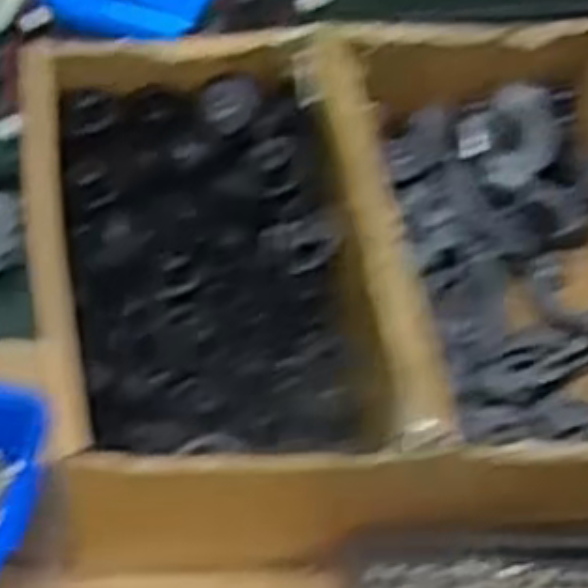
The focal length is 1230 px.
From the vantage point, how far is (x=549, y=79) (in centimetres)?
45.5

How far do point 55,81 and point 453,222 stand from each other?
0.14 metres

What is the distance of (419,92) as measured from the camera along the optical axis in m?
0.45

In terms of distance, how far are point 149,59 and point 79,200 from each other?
0.177 feet

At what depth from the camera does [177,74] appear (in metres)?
0.43

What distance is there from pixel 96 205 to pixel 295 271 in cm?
7.1

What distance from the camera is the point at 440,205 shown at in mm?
446

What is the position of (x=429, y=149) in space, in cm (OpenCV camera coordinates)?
(4.8, -5.1, 45.7)

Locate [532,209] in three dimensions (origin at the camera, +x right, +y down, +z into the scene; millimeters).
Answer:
(82, -28, 444)

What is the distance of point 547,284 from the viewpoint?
18.58 inches

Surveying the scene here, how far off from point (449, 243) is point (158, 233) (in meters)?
0.10

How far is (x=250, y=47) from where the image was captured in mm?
434

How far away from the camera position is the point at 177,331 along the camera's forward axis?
1.355 ft

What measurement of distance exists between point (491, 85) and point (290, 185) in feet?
0.26

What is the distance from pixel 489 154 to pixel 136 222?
0.13 m

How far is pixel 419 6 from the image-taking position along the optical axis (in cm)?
56.4

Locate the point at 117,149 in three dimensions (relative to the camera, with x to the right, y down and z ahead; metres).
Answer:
(-0.061, -0.050, 0.429)

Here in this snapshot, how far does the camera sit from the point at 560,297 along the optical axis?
46.8 centimetres
